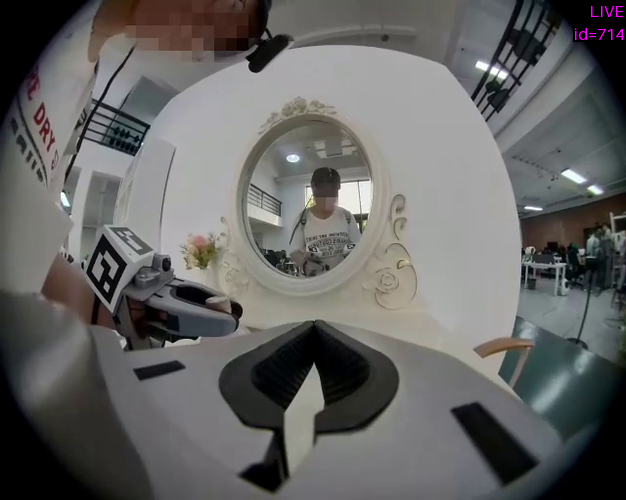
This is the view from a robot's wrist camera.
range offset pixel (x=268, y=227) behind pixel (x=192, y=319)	16 in
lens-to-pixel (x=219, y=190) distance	22 in
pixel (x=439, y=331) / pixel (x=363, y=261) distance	13 in
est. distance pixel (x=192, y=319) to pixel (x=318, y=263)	14 in
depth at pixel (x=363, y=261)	15 in
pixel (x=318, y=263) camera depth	18 in
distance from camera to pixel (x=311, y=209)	19 in
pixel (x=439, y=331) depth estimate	12 in
